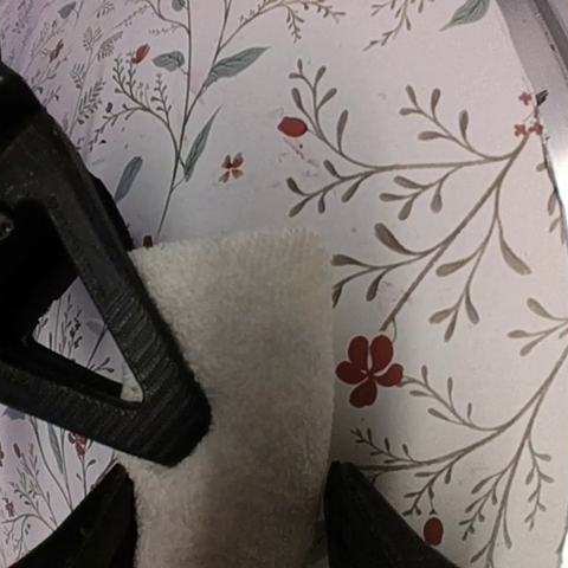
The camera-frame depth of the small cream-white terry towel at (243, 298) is 0.08 m.
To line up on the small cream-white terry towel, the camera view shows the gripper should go up.
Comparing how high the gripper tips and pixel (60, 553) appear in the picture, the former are higher.
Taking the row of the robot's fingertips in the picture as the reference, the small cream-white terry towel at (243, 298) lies above it.
